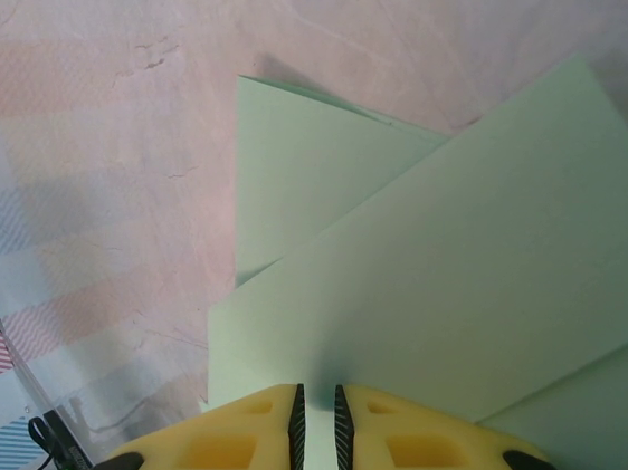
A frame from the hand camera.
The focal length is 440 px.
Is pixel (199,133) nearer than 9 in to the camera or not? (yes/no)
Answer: yes
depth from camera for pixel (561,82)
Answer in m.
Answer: 0.048 m
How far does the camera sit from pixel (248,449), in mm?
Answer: 66 mm
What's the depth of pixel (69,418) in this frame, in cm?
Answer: 40.1 cm
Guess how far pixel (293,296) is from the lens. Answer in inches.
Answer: 3.7 in
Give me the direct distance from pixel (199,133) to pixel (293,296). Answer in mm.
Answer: 43 mm
